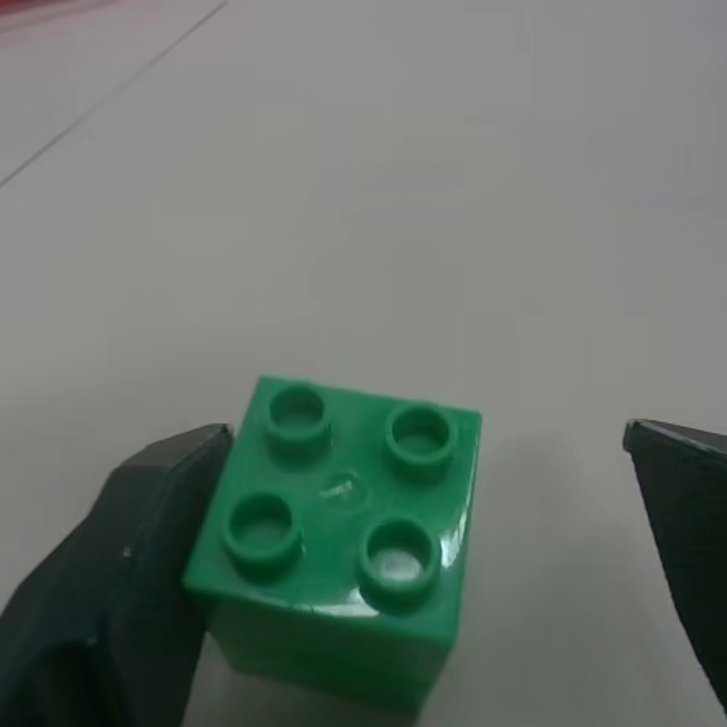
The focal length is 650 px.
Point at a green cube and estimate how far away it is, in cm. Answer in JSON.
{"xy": [345, 532], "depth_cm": 7.7}
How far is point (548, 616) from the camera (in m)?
0.087
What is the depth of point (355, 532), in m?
0.077
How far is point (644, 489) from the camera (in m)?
0.087
